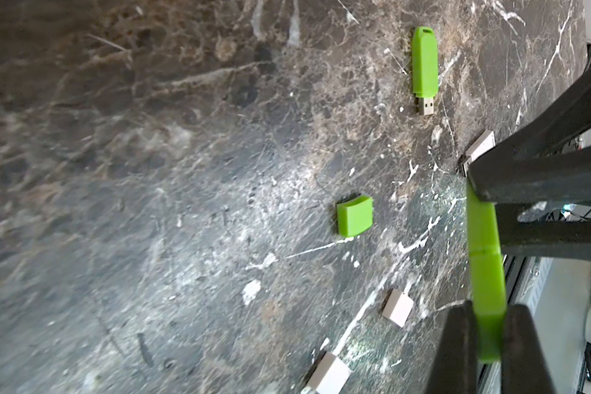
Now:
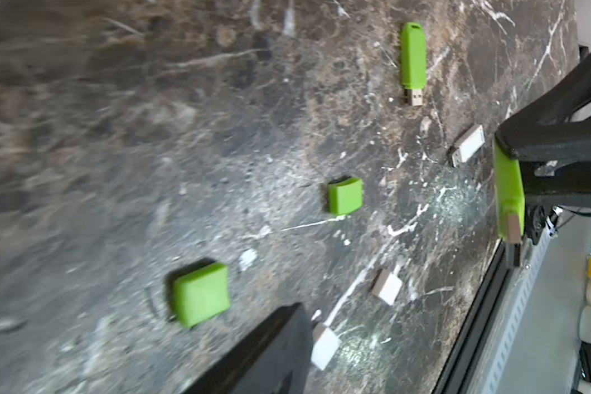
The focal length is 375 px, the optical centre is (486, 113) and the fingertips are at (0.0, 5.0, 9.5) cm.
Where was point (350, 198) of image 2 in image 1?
[359, 217]
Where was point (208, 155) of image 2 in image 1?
[207, 181]
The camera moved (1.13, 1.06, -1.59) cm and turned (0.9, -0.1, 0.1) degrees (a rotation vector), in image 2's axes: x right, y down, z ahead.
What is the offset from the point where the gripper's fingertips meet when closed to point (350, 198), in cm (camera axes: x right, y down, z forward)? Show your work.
Same point in image 1: (359, 217)
Lens distortion: small
Without the rotation = (359, 217) rotated by (-0.9, 0.1, -0.1) degrees = (359, 224)
Parallax in y = 224 - 198 = 26 px
Pixels from centre = 224 - 113 = 111 px
Depth = (focal length × move down - pixels from centre × move ahead) / parallax = (375 × 1.06 - 111 × (-1.59)) / 26 = (397.5 - (-176.49)) / 26 = 573.99 / 26 = 22.1 cm
Right of the camera ≈ -8.0 cm
Down from the camera ≈ 4.7 cm
From the fingertips = (right, down, depth) - fingertips = (-8.0, 4.7, 22.1) - (0.0, 5.0, 9.5) = (-8.0, -0.3, 12.6) cm
Between the fingers? no
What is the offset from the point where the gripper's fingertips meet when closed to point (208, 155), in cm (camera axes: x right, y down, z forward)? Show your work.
Same point in image 1: (207, 181)
Lens distortion: small
Without the rotation = (207, 181) rotated by (-0.9, 0.1, -0.1) degrees = (207, 187)
Parallax in y = 187 - 155 = 32 px
Pixels from centre = 187 - 113 = 74 px
Depth = (focal length × move down - pixels from centre × move ahead) / parallax = (375 × 1.06 - 74 × (-1.59)) / 32 = (397.5 - (-117.66)) / 32 = 515.16 / 32 = 16.1 cm
Right of the camera = (x - centre x) × depth / focal length = (208 - 486) × 16.1 / 375 = -11.9 cm
Down from the camera = (y - centre y) × depth / focal length = (155 - 113) × 16.1 / 375 = 1.8 cm
From the fingertips = (right, down, depth) - fingertips = (-11.9, 1.8, 16.1) - (0.0, 5.0, 9.5) = (-11.9, -3.2, 6.6) cm
Between the fingers? no
